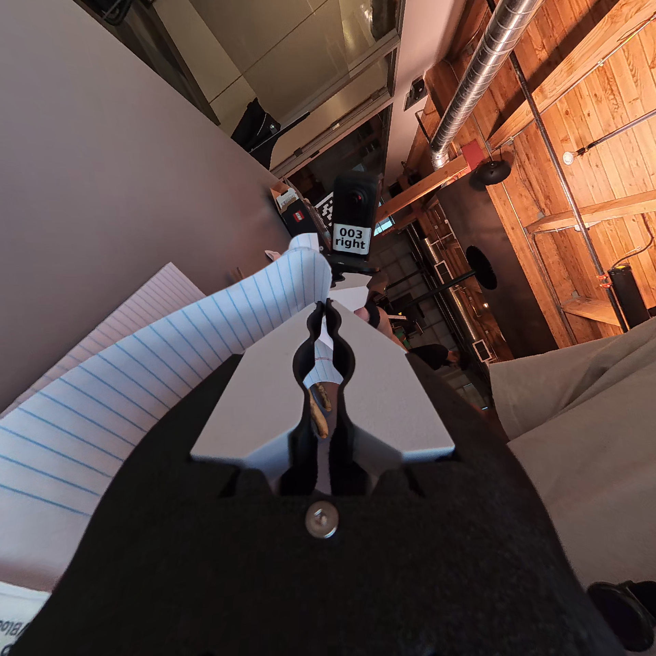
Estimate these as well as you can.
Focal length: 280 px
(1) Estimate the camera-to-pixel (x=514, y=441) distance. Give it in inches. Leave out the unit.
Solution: 13.6
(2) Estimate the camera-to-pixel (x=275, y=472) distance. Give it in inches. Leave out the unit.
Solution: 2.8
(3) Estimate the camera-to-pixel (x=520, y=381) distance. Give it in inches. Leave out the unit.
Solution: 15.9
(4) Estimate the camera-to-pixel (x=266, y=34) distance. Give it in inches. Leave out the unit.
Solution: 87.9
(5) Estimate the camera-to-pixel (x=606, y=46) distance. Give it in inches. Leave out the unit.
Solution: 76.9
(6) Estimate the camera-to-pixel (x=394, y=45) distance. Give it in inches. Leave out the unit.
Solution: 112.7
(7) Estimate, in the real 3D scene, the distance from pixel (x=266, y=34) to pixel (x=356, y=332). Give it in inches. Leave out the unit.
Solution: 127.3
